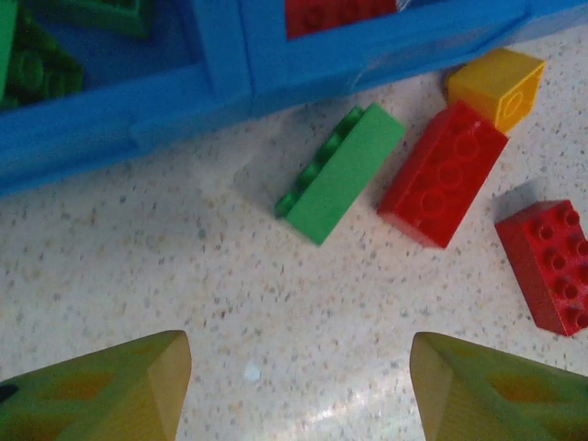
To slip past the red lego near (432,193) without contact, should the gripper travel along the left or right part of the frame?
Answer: left
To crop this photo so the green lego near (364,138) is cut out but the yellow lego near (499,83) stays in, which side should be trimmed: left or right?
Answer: left
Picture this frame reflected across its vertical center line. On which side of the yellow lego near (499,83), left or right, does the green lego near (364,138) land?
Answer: right
